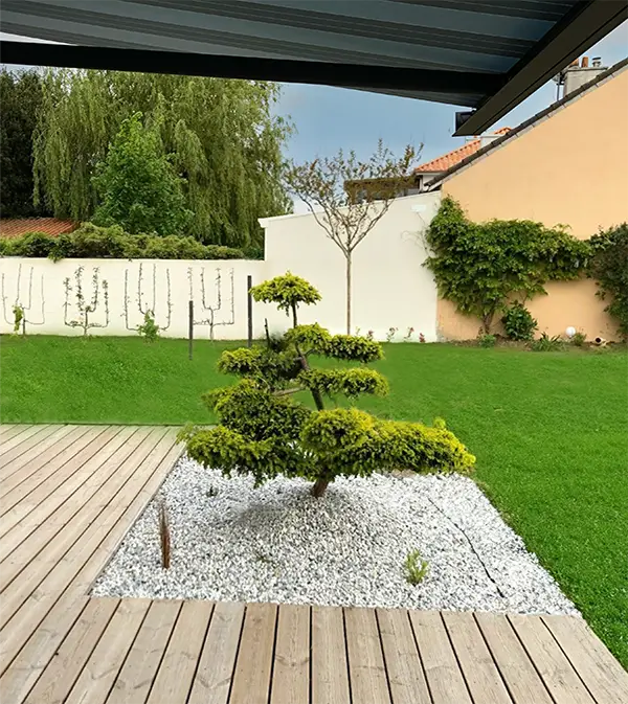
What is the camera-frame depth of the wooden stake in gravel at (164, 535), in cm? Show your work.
Opposite edges: (163, 502), (167, 568)
Real size parallel to the image plane ≈ 27.8 cm
Size in the image = √((167 - 163)² + (568 - 502)²) = 66 px
Focal length ≈ 540 px
Depth = focal length · real size / size in the image = 540 · 27.8 / 66 = 227.5 cm
